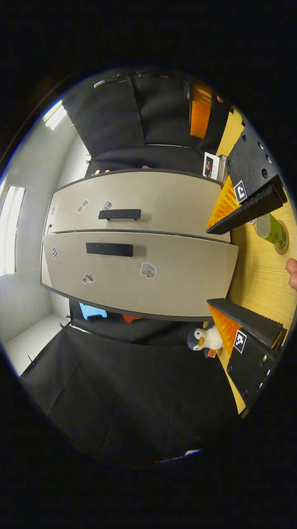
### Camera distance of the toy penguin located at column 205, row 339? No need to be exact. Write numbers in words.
forty-seven centimetres

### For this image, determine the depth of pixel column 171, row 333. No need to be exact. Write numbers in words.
ninety-one centimetres

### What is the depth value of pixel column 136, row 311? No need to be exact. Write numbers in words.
thirty-seven centimetres

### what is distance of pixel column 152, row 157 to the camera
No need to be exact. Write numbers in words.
seventy-nine centimetres

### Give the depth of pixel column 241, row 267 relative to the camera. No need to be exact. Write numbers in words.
forty-three centimetres

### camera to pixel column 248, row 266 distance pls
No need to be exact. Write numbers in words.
thirty-seven centimetres

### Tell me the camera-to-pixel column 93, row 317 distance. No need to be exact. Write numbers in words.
ninety-two centimetres

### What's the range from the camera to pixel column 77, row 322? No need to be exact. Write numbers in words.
ninety-one centimetres

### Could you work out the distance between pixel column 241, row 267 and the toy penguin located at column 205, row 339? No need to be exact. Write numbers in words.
thirty-six centimetres

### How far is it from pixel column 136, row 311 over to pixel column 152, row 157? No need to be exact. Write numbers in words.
one hundred seven centimetres

